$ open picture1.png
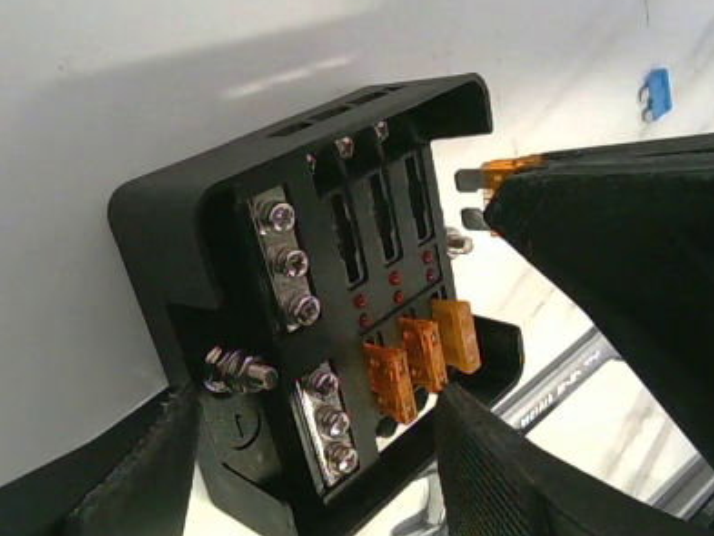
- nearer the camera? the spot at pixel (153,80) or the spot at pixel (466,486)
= spot at pixel (466,486)
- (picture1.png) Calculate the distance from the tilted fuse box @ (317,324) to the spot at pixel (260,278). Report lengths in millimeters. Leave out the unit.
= 20
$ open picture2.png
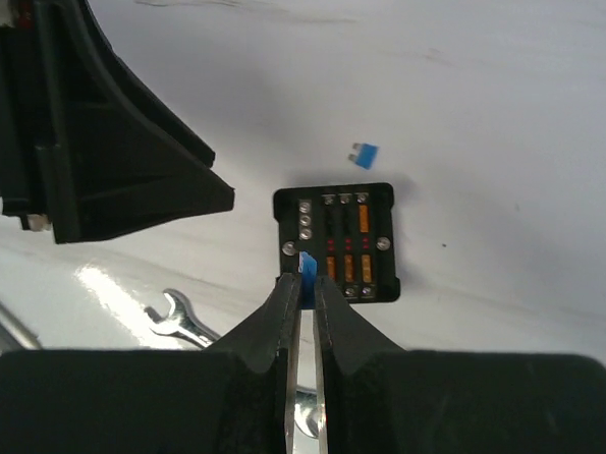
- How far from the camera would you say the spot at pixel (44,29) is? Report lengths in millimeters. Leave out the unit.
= 133
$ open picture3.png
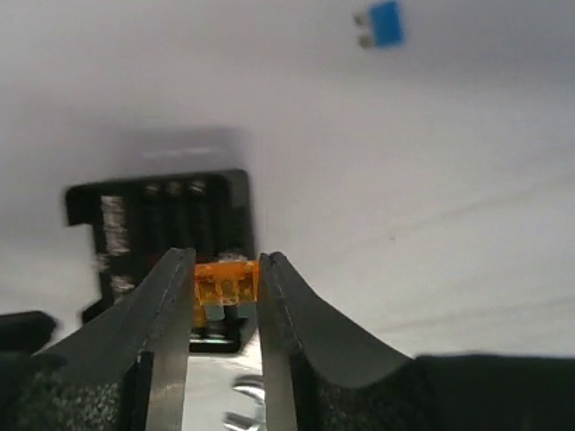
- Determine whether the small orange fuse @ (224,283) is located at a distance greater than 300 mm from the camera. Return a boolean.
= False
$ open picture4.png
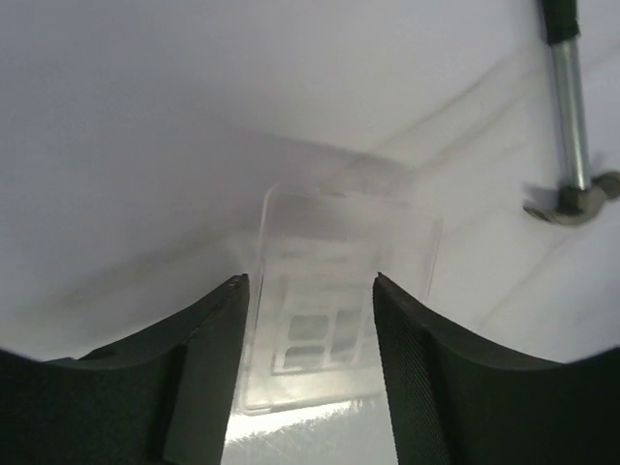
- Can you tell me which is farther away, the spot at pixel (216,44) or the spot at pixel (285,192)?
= spot at pixel (285,192)
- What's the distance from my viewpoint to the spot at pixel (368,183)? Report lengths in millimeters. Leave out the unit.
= 168
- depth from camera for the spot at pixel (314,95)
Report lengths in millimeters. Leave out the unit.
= 147
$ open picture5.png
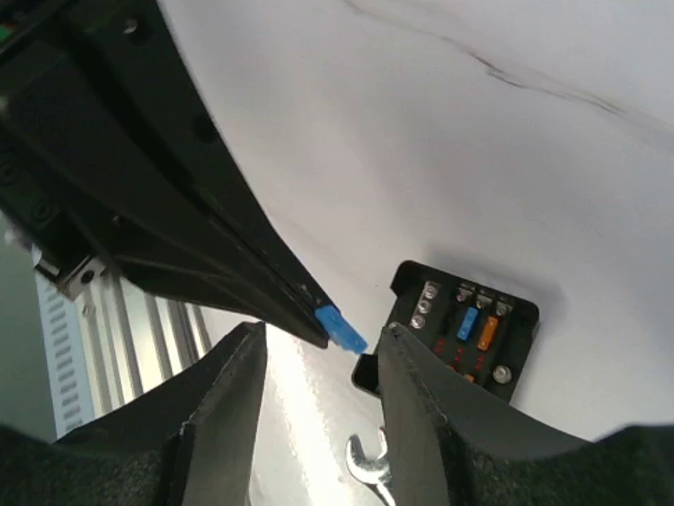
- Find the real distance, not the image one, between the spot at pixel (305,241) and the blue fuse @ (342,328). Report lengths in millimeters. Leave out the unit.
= 234
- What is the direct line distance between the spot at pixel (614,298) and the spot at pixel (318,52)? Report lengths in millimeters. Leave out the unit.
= 300
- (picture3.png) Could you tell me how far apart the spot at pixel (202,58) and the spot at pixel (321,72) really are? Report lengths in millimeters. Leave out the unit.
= 59
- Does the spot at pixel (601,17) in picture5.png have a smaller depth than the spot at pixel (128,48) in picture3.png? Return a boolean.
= False
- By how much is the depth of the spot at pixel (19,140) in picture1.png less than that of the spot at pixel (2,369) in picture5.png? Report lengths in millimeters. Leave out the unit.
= 360
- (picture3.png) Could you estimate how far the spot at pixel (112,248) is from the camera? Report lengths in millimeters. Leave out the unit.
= 265
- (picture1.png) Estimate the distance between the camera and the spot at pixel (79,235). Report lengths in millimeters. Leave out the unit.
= 137
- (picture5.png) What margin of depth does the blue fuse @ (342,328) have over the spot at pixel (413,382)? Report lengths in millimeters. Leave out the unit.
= 81
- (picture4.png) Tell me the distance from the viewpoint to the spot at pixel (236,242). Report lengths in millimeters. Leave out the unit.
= 144
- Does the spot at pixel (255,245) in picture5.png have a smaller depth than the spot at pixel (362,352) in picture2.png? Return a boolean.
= False
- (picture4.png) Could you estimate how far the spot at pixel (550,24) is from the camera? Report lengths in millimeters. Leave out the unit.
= 200
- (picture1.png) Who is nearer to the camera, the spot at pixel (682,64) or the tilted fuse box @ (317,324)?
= tilted fuse box @ (317,324)
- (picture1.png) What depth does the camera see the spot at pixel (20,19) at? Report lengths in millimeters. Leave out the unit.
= 125
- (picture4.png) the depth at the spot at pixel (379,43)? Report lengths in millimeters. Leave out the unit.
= 157
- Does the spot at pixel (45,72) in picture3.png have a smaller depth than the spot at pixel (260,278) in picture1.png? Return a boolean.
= False
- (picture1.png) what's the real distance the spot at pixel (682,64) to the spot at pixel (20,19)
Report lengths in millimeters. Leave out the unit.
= 296
